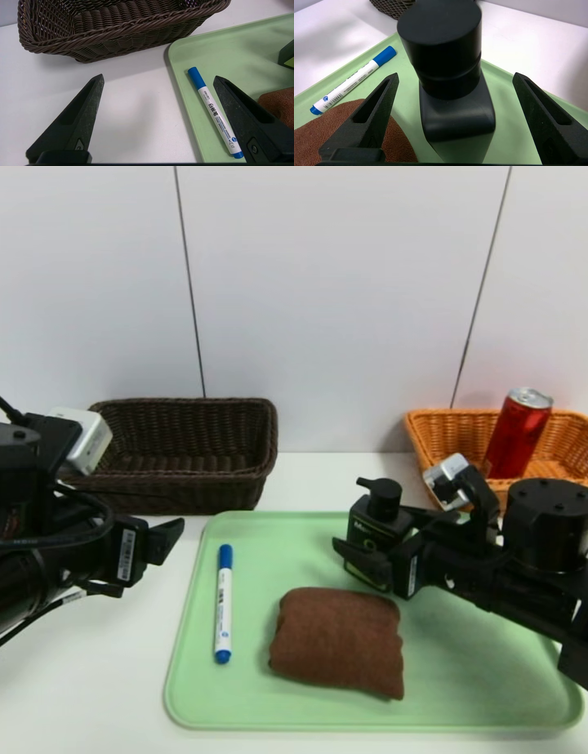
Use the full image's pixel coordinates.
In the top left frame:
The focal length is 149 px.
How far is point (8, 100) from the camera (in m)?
0.274
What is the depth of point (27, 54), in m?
0.315
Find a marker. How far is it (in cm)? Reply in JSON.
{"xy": [213, 111], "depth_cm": 21.8}
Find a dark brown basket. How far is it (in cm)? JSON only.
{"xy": [114, 27], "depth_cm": 19.1}
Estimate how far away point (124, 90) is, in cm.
26.2
